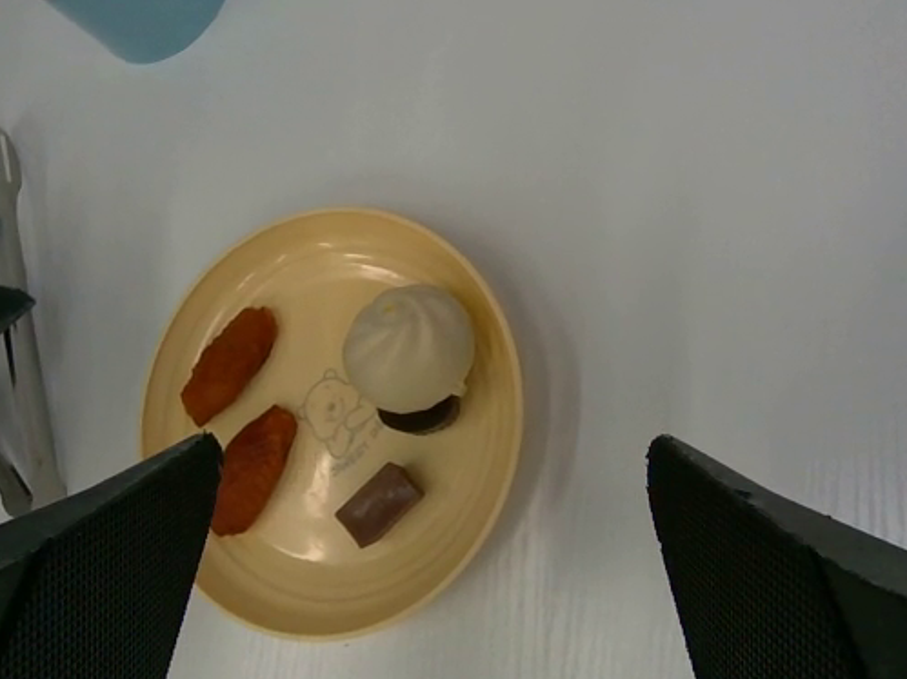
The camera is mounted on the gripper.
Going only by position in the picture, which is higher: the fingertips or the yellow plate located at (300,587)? The fingertips
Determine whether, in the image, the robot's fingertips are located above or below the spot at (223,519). Above
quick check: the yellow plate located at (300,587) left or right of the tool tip Left
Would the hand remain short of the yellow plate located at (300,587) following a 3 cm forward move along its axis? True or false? True
